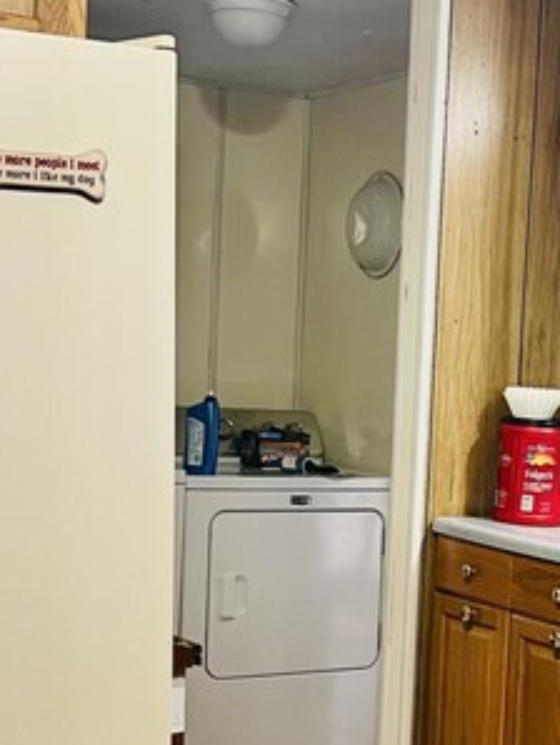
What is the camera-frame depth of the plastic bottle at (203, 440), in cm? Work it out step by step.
Opposite edges: (207, 394), (205, 475)
Actual size across the view ≈ 25.1 cm
Apparent size = √((207 - 205)² + (475 - 394)²) = 81 px
Focal length ≈ 1550 px
Distance from the camera = focal length · actual size / apparent size = 1550 · 25.1 / 81 = 480.3 cm
